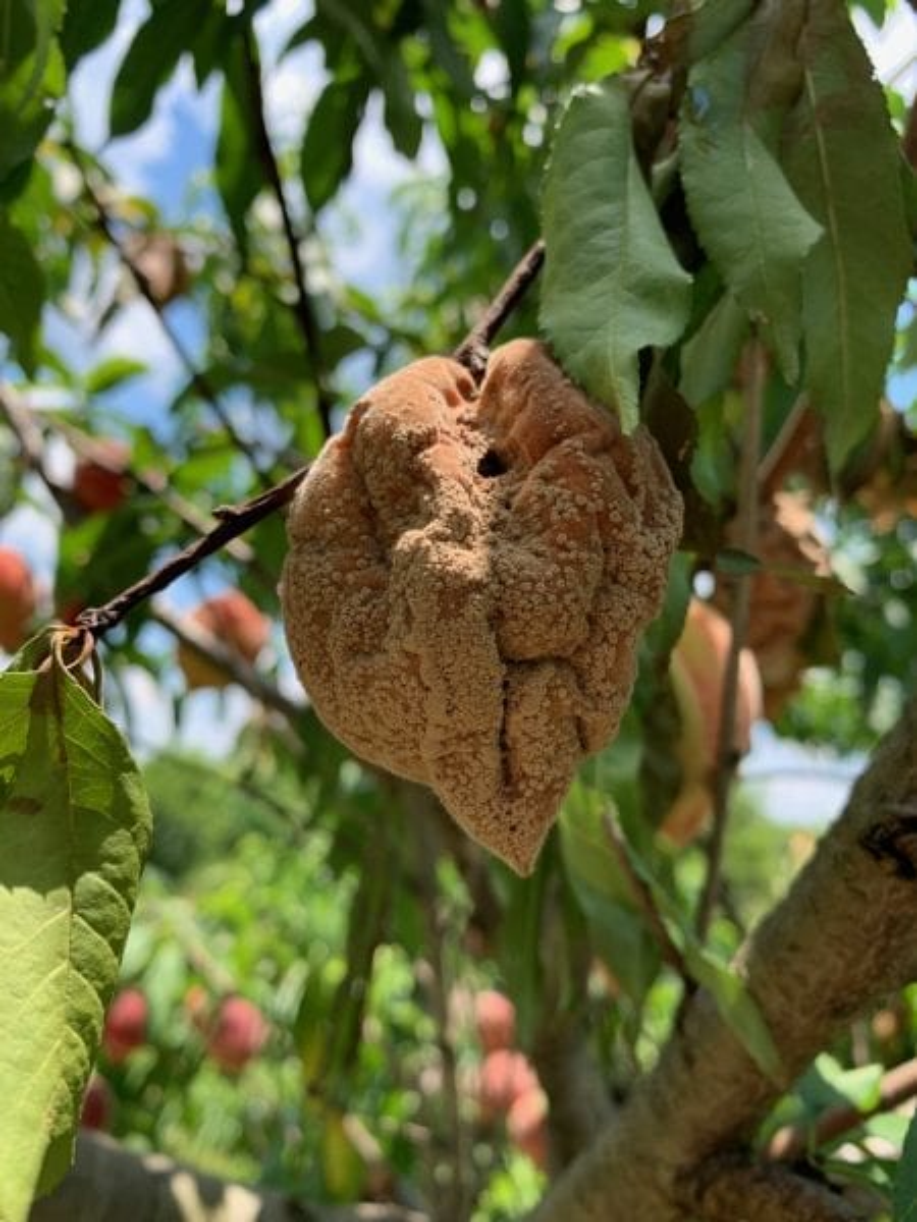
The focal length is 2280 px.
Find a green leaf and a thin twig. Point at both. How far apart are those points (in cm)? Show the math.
Green leaf: pixel (744, 200), depth ≈ 37.8 cm
Thin twig: pixel (734, 632), depth ≈ 51.9 cm
Gap in the image plane ≈ 7.4 cm
Depth gap = 51.9 − 37.8 = 14.1 cm
Straight-line distance = √(gap in the image plane² + depth gap²) = √(7.4² + 14.1²) = 15.9 cm
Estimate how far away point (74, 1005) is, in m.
0.35
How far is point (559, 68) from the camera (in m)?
0.62
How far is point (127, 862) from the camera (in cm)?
36.3
